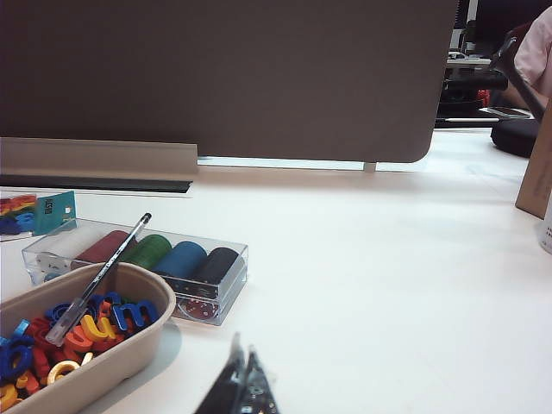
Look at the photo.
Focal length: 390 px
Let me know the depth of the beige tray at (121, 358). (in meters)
0.267
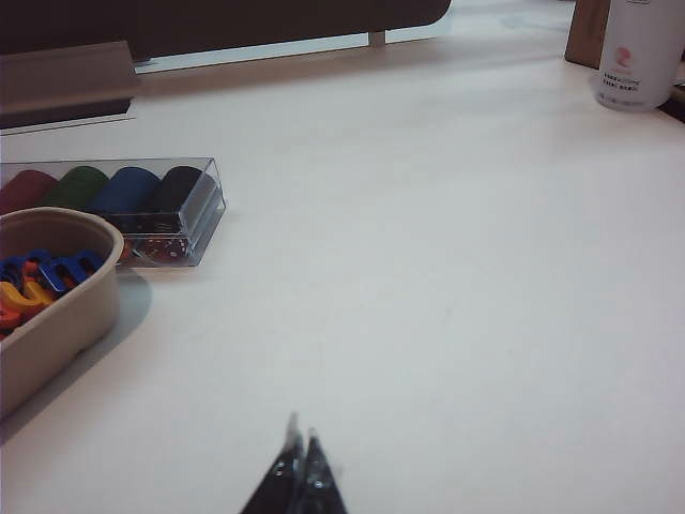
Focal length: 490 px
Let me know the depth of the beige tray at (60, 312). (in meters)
0.237
